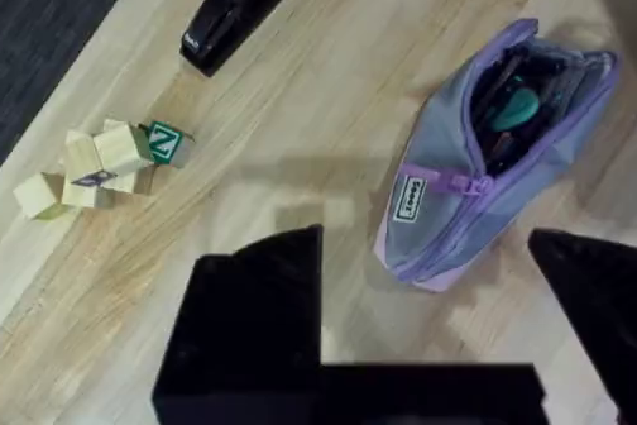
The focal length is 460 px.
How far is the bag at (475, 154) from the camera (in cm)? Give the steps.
Real span: about 22.3 cm
Edges: (376, 255), (578, 51)
Span in pixels = sqrt((578 - 376)^2 + (255 - 51)^2) = 287 px
Depth = focal length * real span / span in pixels = 460 * 22.3 / 287 = 35.7 cm
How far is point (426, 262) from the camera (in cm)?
32.6
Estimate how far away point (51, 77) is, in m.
1.34
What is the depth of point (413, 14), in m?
0.41
